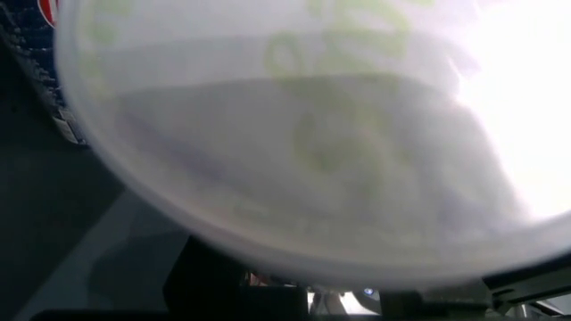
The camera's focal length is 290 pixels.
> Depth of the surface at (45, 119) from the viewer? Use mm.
305mm
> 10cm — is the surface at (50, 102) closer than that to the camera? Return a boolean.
False
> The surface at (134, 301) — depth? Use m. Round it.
0.24m
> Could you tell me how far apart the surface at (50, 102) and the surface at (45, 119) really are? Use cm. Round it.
7cm
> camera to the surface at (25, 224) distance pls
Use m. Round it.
0.25m
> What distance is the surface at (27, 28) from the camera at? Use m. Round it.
0.20m
